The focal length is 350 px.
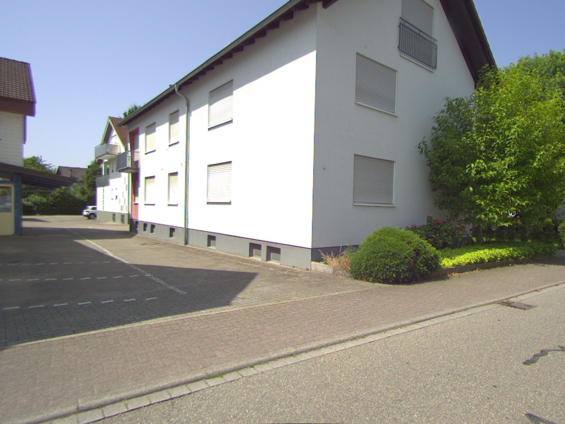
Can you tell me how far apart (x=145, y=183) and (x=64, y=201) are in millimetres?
44966

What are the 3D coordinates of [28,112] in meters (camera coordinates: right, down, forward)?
(-12.12, -4.56, 17.63)

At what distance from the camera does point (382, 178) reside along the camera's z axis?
1054 centimetres

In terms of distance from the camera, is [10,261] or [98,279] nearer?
[98,279]

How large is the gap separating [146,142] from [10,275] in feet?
42.6

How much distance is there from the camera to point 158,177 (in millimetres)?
18224

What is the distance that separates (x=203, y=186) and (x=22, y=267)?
6090 mm

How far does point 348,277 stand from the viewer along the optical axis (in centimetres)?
754

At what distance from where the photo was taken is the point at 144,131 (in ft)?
67.2

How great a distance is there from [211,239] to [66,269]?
5.27m

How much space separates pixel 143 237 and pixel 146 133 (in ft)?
19.1

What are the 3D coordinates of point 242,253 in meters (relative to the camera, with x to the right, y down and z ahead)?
(-1.27, 1.29, 11.47)

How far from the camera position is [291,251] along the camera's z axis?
30.8 ft

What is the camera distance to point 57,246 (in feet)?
47.5

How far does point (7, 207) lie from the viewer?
1785 centimetres

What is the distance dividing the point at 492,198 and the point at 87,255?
12961 mm

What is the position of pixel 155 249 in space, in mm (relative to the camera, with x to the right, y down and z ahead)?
(-4814, 1384, 13587)

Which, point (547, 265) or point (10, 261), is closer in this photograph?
point (547, 265)

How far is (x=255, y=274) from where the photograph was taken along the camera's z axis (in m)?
8.26

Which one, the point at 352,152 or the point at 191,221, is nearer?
the point at 352,152

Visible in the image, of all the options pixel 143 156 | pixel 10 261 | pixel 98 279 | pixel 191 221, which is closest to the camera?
pixel 98 279

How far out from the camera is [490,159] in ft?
34.8

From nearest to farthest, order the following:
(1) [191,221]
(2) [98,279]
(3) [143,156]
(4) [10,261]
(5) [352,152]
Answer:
(2) [98,279] → (5) [352,152] → (4) [10,261] → (1) [191,221] → (3) [143,156]
